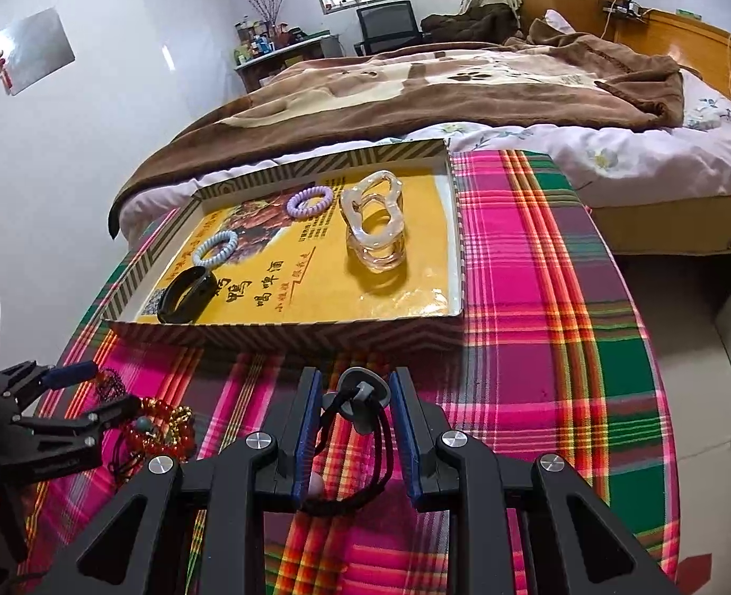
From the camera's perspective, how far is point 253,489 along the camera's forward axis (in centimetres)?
6.3

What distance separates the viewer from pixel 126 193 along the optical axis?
66.0cm

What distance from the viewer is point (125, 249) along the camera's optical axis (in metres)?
1.244

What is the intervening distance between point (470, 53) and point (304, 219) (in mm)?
1523

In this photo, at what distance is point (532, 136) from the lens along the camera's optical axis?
0.443 meters

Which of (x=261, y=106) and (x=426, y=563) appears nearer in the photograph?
(x=426, y=563)

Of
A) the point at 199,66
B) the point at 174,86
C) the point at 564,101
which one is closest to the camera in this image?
the point at 564,101

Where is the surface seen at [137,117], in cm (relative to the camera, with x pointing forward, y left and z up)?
(120.1, 118.4, 94.8)

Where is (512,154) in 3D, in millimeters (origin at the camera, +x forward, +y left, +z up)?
(319, -169, 162)

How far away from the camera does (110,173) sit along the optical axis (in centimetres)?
110.6

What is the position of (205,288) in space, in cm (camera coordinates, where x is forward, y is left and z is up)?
(25.6, 13.7, 0.8)

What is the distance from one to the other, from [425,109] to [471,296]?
1.930ft

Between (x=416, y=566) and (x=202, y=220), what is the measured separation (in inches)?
16.95

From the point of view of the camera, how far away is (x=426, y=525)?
0.398ft

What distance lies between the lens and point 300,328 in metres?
0.179

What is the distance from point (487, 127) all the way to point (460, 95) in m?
0.249

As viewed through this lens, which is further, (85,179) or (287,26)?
(287,26)

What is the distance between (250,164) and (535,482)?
0.702 meters

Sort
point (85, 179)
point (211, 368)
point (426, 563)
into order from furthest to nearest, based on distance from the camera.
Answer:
point (85, 179), point (211, 368), point (426, 563)

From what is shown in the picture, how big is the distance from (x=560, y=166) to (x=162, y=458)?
1.890 ft

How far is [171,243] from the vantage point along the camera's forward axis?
13.46 inches

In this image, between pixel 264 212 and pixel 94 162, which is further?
pixel 94 162

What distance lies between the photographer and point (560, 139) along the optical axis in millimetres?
434
